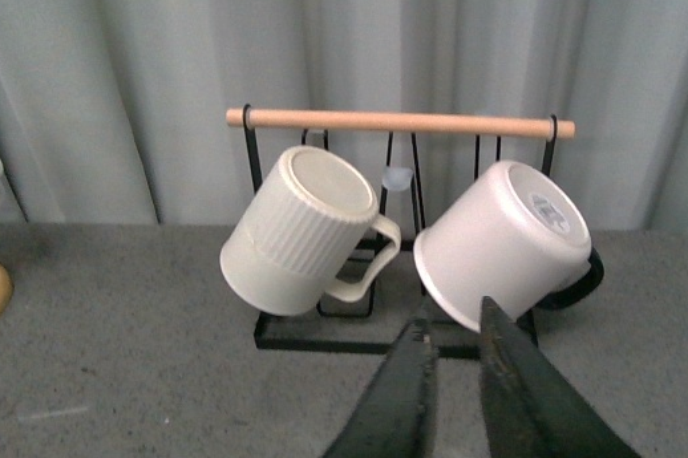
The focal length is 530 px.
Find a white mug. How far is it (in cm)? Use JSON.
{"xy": [312, 210], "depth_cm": 32.6}
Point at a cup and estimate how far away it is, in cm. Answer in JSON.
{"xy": [510, 243], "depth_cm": 32.2}
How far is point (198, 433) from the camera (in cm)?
36.1
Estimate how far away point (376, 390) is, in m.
0.07
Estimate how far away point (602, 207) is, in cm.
57.3
